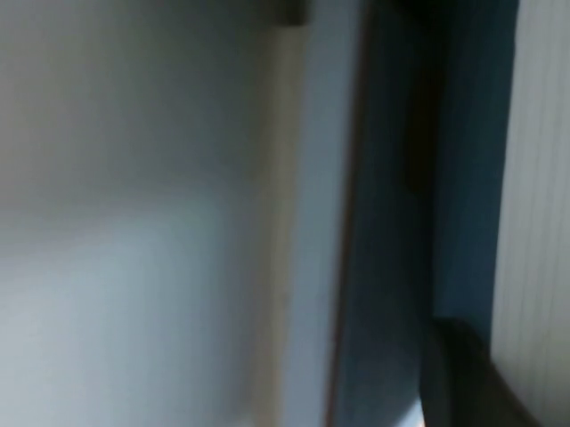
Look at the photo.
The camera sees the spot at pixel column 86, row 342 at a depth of 144 mm.
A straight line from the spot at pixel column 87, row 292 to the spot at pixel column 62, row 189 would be 28 mm long.
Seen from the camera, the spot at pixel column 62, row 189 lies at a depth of 135 mm.
